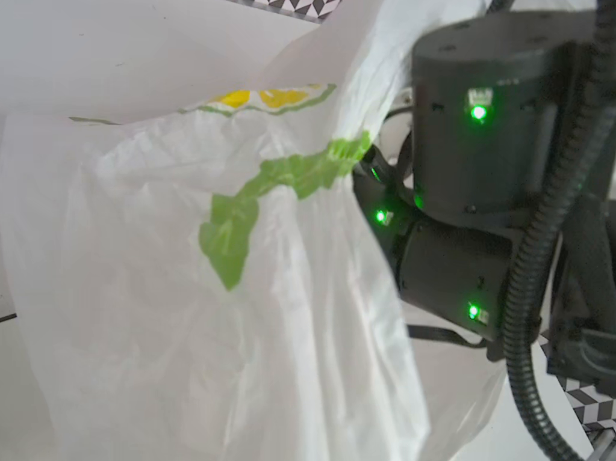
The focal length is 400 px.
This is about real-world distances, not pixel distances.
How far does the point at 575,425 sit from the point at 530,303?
541 mm

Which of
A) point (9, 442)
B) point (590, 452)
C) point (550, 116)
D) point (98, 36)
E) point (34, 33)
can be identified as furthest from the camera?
point (590, 452)

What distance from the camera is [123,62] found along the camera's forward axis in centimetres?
41.9

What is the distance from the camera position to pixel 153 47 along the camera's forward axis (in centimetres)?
45.1

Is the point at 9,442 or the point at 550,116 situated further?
the point at 9,442

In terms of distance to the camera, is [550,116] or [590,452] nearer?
[550,116]

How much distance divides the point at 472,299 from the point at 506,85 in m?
0.080

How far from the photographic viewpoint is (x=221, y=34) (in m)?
0.525

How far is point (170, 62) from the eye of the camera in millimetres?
455

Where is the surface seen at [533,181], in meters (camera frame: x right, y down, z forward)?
(0.081, -0.015, 0.153)

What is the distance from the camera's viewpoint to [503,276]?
0.169m

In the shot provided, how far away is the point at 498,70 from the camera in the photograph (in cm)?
13.9

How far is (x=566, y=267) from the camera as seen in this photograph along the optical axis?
6.21 inches

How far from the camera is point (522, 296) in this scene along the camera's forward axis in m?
0.155

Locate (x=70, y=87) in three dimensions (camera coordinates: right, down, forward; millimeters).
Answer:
(-216, -119, 373)

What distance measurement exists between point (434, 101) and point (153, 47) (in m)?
0.395

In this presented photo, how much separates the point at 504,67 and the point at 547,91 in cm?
1.7
